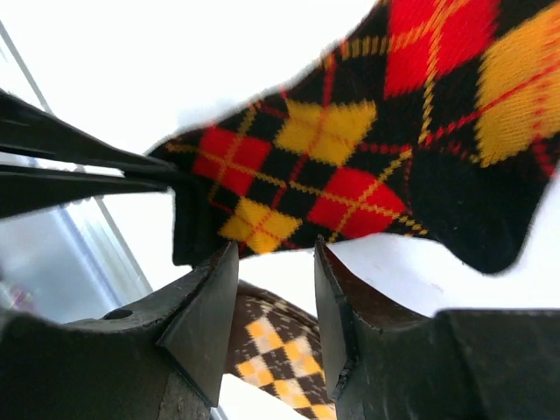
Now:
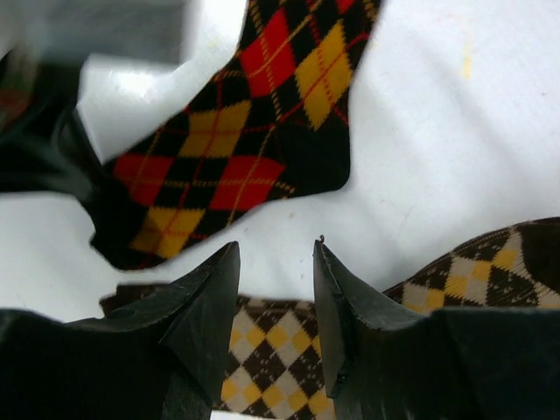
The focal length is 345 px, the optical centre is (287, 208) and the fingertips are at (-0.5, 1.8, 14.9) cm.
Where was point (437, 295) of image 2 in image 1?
out of view
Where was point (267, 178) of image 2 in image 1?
[388, 209]
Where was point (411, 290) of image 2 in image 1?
out of view
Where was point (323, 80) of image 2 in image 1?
[537, 86]
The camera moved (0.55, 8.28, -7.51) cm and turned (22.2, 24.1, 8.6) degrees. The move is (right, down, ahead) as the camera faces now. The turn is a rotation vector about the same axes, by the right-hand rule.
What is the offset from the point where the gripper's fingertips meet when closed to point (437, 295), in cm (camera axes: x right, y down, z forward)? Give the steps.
Same point in image 1: out of view, so can't triangulate
Depth ~ 19.8 cm
Right of the camera = (x - centre x) * depth / focal length = (437 - 287) * 19.8 / 345 = 8.6 cm
Down from the camera = (y - centre y) * depth / focal length = (295 - 208) * 19.8 / 345 = 5.0 cm
From the fingertips = (right, down, depth) - fingertips = (8.6, 5.0, 19.8) - (-0.5, 1.8, 14.9) = (9.1, 3.2, 4.9) cm
Between the fingers? no
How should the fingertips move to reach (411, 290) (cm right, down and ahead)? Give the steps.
Same point in image 1: out of view, so can't triangulate
Depth ~ 20.1 cm
Right of the camera = (x - centre x) * depth / focal length = (411 - 287) * 20.1 / 345 = 7.2 cm
Down from the camera = (y - centre y) * depth / focal length = (290 - 208) * 20.1 / 345 = 4.8 cm
From the fingertips = (right, down, depth) - fingertips = (7.2, 4.8, 20.1) - (-0.5, 1.8, 14.9) = (7.7, 3.0, 5.2) cm
Between the fingers? no
